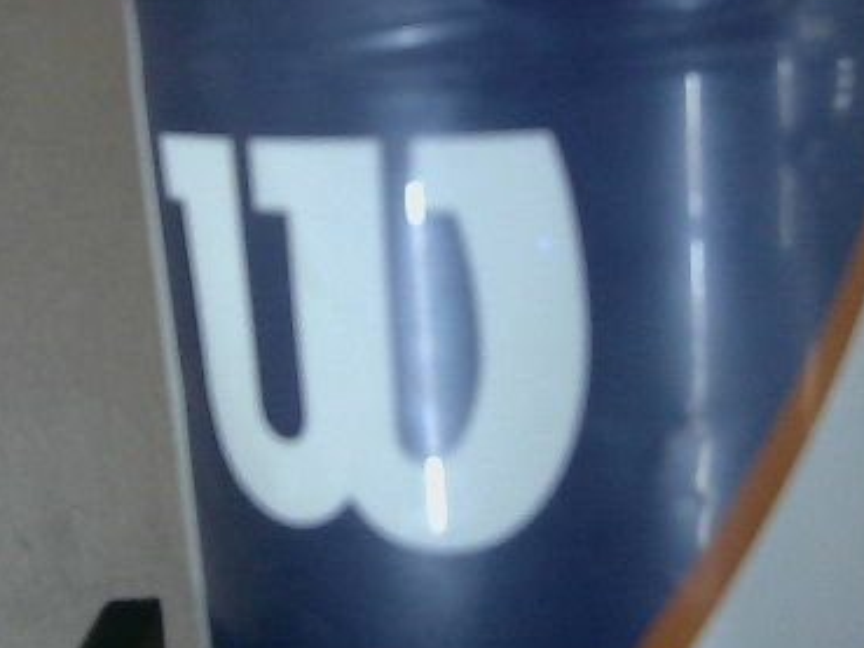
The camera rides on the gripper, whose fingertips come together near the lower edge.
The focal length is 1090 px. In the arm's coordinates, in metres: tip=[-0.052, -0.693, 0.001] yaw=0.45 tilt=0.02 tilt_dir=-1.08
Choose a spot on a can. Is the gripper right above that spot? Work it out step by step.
Can: pixel (530, 61)
Where the gripper would land: (488, 619)
Offset right in the picture ≈ -0.001 m
Offset up in the picture ≈ 0.079 m
Picture right, in the arm's axes = (cos(yaw), sin(yaw)) = (cos(0.45), sin(0.45)) = (0.900, 0.435)
Picture up, in the arm's axes = (-sin(yaw), cos(yaw)) = (-0.435, 0.900)
Move = offset right × picture right + offset up × picture up = -0.001 × (0.900, 0.435) + 0.079 × (-0.435, 0.900) = (-0.035, 0.071) m
New position = tip + move = (-0.052, -0.693) + (-0.035, 0.071) = (-0.087, -0.622) m
Length of the move = √((-0.035)² + 0.071²) = 0.079 m
Lined up (within 0.02 m)? 0.079 ≥ 0.02, so no
